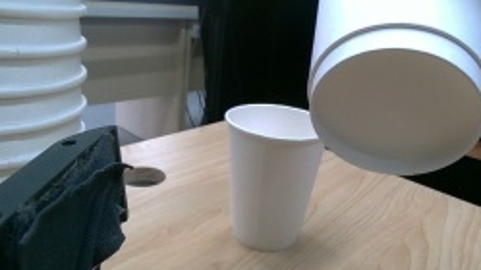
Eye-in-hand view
Query: I need the length of the upright cup @ (273,174). Use a full sentence.
Result: The estimated length of the upright cup @ (273,174) is 0.129 m.
Query: what is distance of the held cup @ (400,51) to the camera
Use a full sentence.
Result: From the viewpoint of this photo, the held cup @ (400,51) is 0.124 m away.
Query: I'm wondering whether the upright cup @ (273,174) is less wide than 0.1 m.
Result: Yes
Query: How far is the upright cup @ (273,174) located from the held cup @ (400,51)? Use a full sentence.
Result: A straight line from the upright cup @ (273,174) to the held cup @ (400,51) would be 0.213 m long.
